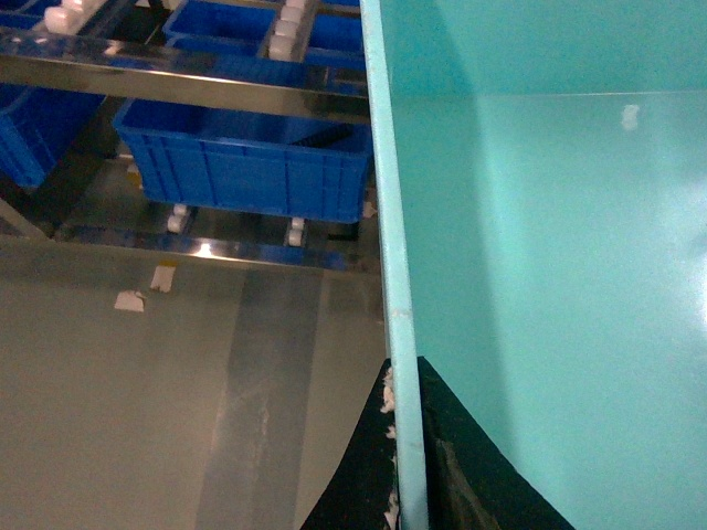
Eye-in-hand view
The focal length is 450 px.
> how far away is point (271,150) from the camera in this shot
71.4 centimetres
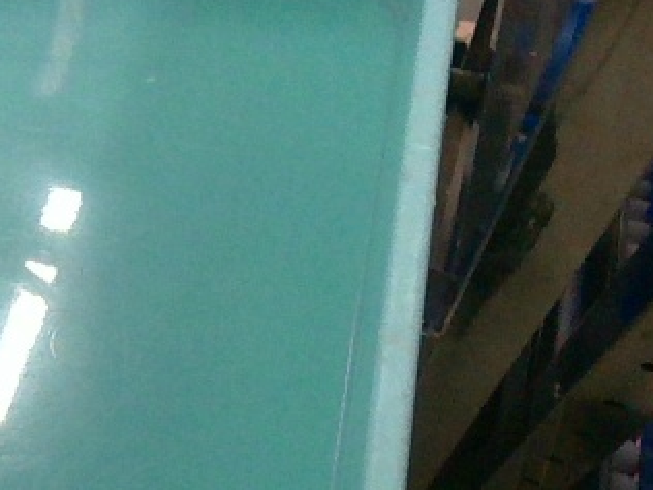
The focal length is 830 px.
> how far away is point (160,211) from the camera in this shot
19.8 centimetres
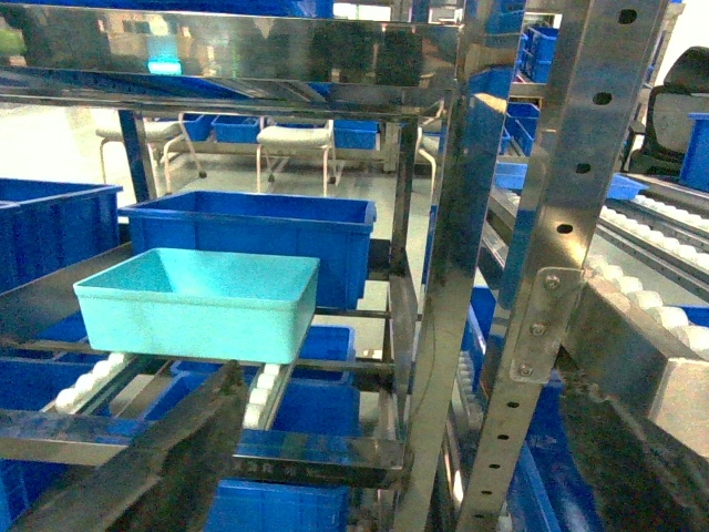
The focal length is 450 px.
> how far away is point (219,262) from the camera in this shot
82.8 centimetres
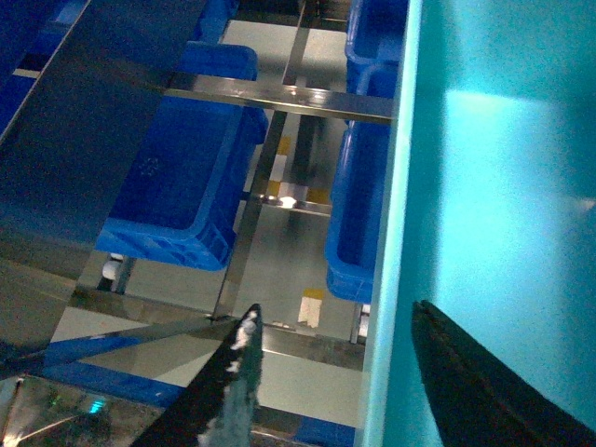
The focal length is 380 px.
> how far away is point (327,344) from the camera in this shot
55.8 centimetres
